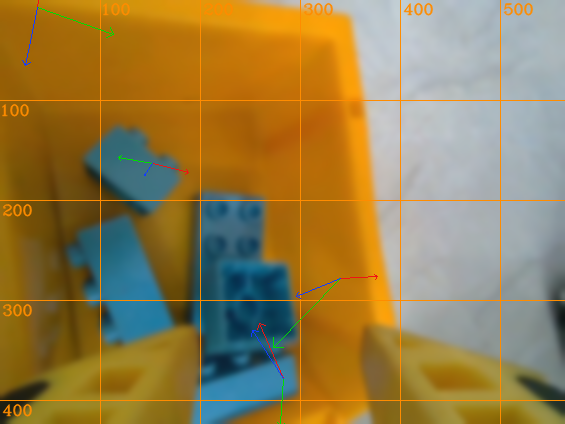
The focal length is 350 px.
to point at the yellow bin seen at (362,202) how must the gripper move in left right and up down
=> Right: 1.2 in; up: 0.8 in
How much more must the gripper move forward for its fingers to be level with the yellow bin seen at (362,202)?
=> 1.8 in
